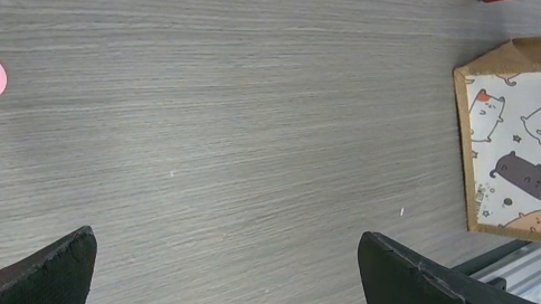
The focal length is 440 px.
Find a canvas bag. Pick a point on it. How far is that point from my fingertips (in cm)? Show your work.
Where the fingertips would meet: pixel (230, 234), depth ~ 14.9 cm
Canvas bag: pixel (525, 94), depth ~ 45.7 cm
Forward = object depth - fingertip depth = 45.7 - 14.9 = 30.8 cm
Right of the fingertips ~ 30.4 cm
Down from the fingertips ~ -10.8 cm
Distance = sqrt(forward**2 + right**2 + down**2) = sqrt(30.8**2 + 30.4**2 + (-10.8)**2) = 44.6 cm
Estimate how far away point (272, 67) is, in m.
0.354
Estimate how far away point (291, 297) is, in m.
0.405
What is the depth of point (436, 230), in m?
0.529
